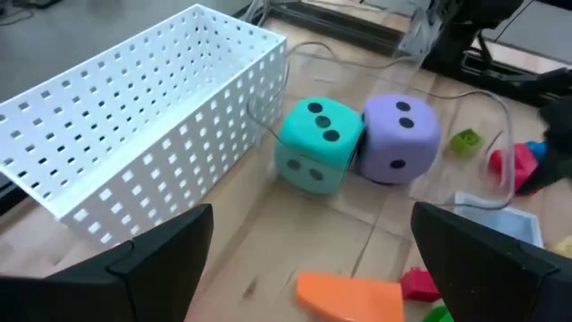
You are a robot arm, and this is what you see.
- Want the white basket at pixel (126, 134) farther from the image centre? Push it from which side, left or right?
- right
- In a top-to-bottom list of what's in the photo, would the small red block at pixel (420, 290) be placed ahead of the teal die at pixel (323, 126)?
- no
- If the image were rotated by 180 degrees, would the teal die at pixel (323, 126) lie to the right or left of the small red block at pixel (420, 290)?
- right
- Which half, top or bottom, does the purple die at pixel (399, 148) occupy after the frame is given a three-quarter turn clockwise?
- top
